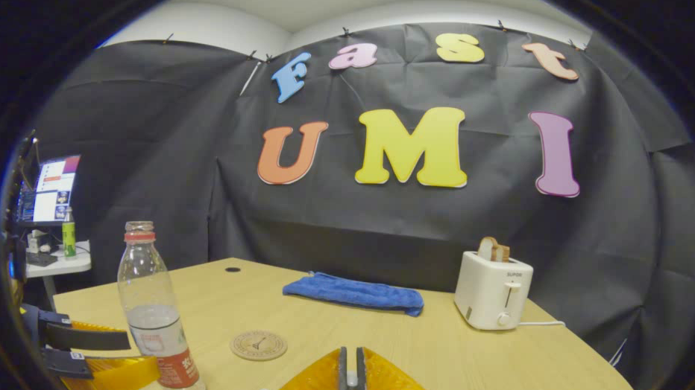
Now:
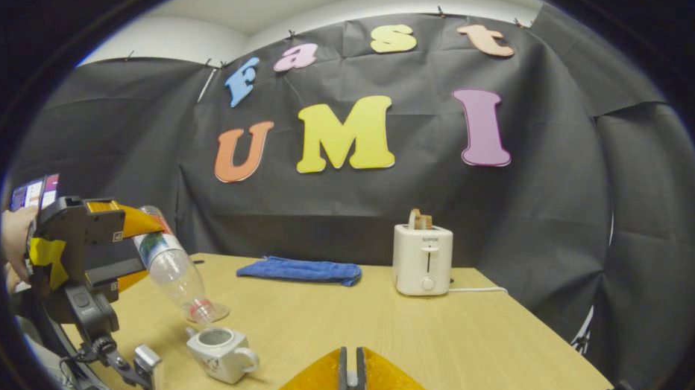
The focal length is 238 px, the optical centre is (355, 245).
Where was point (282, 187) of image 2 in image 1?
[336, 196]
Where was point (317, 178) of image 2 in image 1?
[377, 190]
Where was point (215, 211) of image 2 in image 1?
[254, 214]
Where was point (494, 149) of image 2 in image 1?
[566, 179]
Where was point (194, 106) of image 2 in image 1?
[237, 98]
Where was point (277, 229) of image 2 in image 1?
[327, 242]
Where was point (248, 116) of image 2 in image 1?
[299, 114]
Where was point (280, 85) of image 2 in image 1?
[336, 84]
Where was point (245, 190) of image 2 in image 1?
[292, 195]
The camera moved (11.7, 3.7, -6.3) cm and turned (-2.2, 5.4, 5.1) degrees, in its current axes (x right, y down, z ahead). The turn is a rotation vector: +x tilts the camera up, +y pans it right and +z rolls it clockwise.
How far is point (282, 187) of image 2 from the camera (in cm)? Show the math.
Match in image 1: (336, 196)
Lens distortion: too large to triangulate
Estimated depth ≈ 82.0 cm
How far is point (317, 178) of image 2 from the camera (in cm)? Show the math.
Match in image 1: (377, 190)
Lens distortion: too large to triangulate
Estimated depth ≈ 78.2 cm
